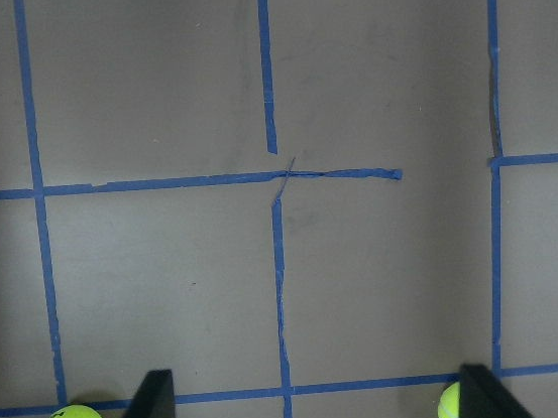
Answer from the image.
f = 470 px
What distance is the point at (134, 203) from the camera at? Reply in plain English.
The range from the camera to the point at (134, 203) is 488 mm.
Which sits in front relative to the camera, the point at (485, 380) or the point at (399, 9)? Reply in plain English.
Of the point at (485, 380) and the point at (399, 9), nearest the camera position is the point at (485, 380).
Could you estimate how far the point at (265, 56) is from the camera? Reply in plain English.
From the viewpoint of this photo, the point at (265, 56) is 479 mm away.
distance from camera to the point at (86, 375)? Reply in plain English.
The distance between the lens and the point at (86, 375) is 505 mm.
How far from the camera would you say the point at (65, 335) is? Reply in plain English.
The depth of the point at (65, 335) is 499 mm.
